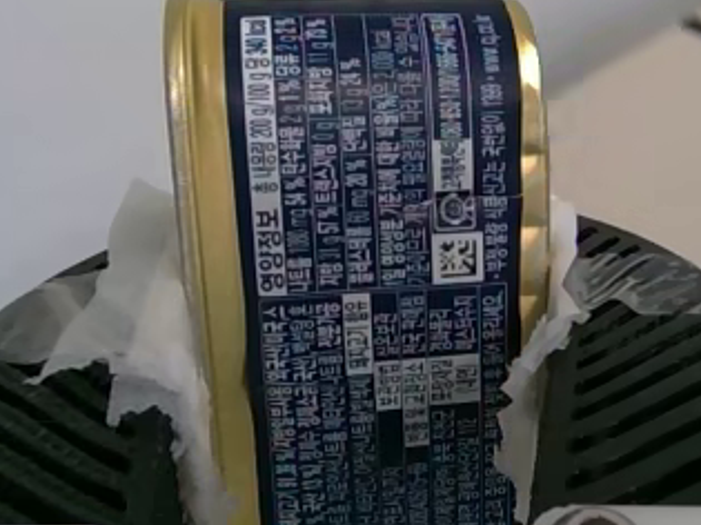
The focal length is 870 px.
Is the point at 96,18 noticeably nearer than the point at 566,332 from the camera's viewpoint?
No

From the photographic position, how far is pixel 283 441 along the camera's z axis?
112mm

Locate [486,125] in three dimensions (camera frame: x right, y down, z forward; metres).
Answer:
(0.017, -0.017, 0.105)

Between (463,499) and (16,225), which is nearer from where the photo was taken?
(463,499)

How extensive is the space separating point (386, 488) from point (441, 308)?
1.01 inches

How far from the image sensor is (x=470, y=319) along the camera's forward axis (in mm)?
110

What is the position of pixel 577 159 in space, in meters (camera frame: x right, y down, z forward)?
(0.134, -0.061, 0.499)

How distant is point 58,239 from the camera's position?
445 mm

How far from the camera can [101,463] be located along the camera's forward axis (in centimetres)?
9.1

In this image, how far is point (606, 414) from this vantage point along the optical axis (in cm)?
9.1

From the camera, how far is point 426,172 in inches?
4.16

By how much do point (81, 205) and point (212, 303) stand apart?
35.6 centimetres

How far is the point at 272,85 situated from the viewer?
10.3 cm

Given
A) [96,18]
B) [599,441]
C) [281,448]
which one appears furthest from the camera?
[96,18]

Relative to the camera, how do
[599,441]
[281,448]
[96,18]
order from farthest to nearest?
[96,18]
[281,448]
[599,441]

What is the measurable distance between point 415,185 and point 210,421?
0.125 feet

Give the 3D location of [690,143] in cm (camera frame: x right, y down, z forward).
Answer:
(20.3, -7.1, 49.6)

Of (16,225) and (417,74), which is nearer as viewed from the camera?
(417,74)

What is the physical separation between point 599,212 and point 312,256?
38.8 centimetres

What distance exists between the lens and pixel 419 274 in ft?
0.355

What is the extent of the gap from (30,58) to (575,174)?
290mm

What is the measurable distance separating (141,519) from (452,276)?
0.046 meters

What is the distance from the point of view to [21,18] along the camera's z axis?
0.382 metres
